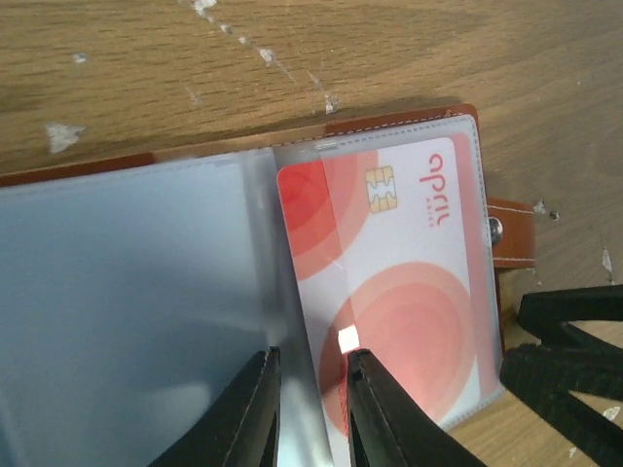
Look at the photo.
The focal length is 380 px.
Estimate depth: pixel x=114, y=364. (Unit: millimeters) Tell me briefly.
Pixel x=114, y=364 has a depth from the camera of 75 mm.
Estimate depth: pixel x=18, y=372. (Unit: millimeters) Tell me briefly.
Pixel x=18, y=372 has a depth from the camera of 67 mm.
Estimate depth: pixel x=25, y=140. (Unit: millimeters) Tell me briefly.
Pixel x=25, y=140 has a depth from the camera of 75 mm.
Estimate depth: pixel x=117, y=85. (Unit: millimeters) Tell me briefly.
Pixel x=117, y=85 has a depth from the camera of 82 mm.
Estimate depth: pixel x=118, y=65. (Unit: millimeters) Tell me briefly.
Pixel x=118, y=65 has a depth from the camera of 82 mm.
